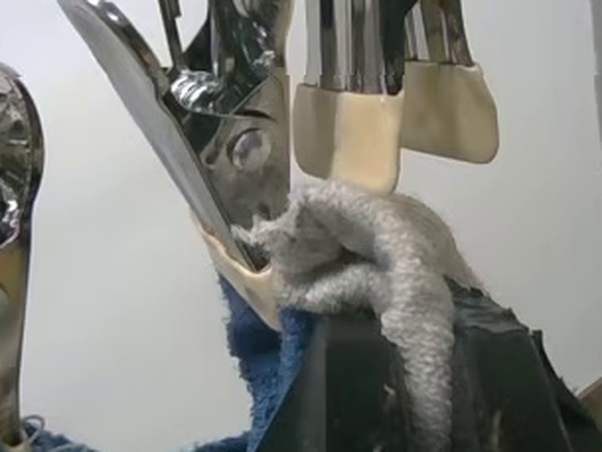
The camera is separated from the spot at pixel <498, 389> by 0.069m.
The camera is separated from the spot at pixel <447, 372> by 0.074m.
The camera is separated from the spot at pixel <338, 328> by 0.080m.
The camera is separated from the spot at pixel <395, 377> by 0.073m.
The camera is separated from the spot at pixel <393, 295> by 0.081m.
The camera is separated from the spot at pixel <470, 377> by 0.070m.
